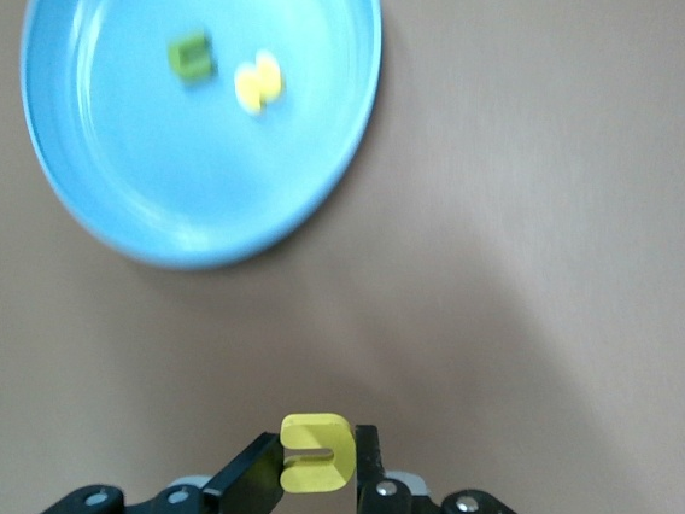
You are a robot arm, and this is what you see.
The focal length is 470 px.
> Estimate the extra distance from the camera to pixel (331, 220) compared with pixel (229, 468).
Approx. 11.3 centimeters
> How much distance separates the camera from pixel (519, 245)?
Approx. 21.6 centimeters
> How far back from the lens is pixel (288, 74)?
Approx. 23.5 centimeters
